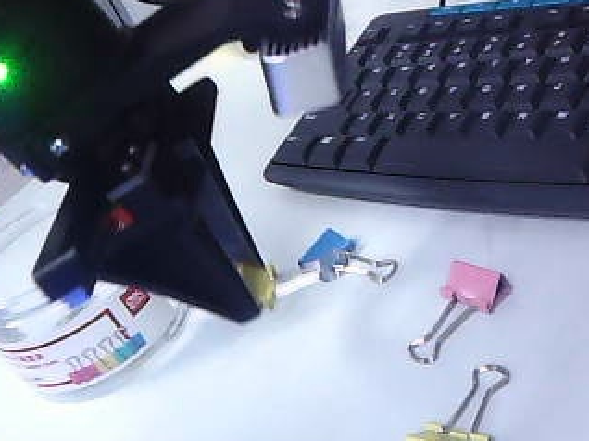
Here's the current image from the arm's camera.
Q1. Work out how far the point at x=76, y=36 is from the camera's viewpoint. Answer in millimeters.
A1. 278 mm.

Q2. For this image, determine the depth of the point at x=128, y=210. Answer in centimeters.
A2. It's roughly 27.3 cm from the lens.

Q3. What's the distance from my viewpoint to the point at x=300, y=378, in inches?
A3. It's about 14.0 in away.

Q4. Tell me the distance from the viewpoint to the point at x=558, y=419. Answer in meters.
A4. Close to 0.286 m.

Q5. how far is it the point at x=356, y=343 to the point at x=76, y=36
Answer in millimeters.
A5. Approximately 171 mm.

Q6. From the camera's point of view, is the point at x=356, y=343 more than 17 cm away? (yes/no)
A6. Yes

